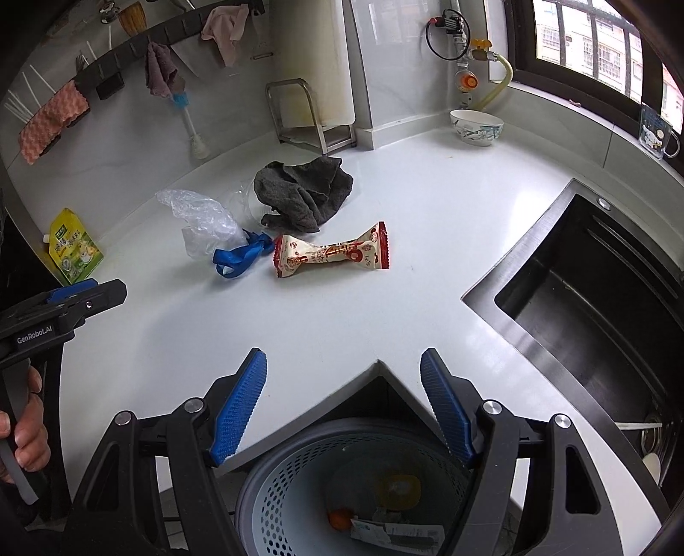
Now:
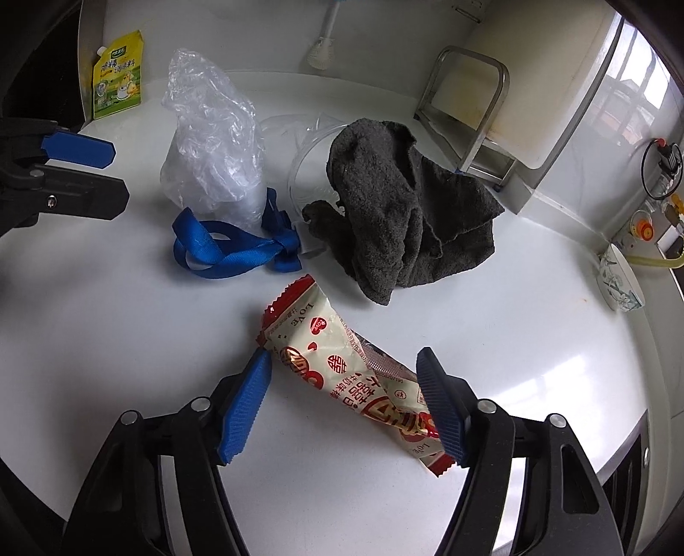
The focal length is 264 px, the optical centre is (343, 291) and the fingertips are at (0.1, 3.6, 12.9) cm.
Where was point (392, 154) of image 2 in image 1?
[278, 176]
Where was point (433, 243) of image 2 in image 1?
[321, 196]
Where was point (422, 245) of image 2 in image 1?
[315, 200]
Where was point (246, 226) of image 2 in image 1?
[242, 244]
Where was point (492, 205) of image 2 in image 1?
[332, 161]
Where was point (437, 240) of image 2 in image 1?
[321, 193]
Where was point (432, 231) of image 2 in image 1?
[316, 191]
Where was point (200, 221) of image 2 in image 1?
[225, 250]
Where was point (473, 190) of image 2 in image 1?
[320, 162]
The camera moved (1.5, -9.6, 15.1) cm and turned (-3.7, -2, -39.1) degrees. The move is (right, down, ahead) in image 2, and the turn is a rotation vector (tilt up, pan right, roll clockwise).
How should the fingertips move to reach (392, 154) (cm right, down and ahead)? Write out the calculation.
In image 1: (278, 176)
Lens distortion: large, but it mostly cancels out here
Corrected for the turn = (278, 176) rotated by (3.7, 2, 39.1) degrees = (380, 144)
Disparity in x = 380 - 392 = -12 px
Pixels from centre = 380 - 343 = 37 px
Depth = (focal length × move right - pixels from centre × move ahead) / disparity = (264 × 1.5 - 37 × 15.1) / (-12) = (396 - 558.7) / (-12) = -162.7 / (-12) = 13.6 cm
Right of the camera ≈ 2.9 cm
Down from the camera ≈ -8.0 cm
From the fingertips = (right, down, depth) - fingertips = (2.9, -8.0, 13.6) - (0.1, 3.6, 12.9) = (2.8, -11.6, 0.7) cm
If I closed now, would that point be between the fingertips? no
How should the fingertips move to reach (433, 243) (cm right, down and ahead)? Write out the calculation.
In image 1: (321, 196)
Lens distortion: too large to triangulate
Estimated depth ≈ 15.9 cm
Right of the camera ≈ 5.8 cm
Down from the camera ≈ -3.1 cm
From the fingertips = (right, down, depth) - fingertips = (5.8, -3.1, 15.9) - (0.1, 3.6, 12.9) = (5.7, -6.7, 3.0) cm
If I closed now, would that point be between the fingertips? no
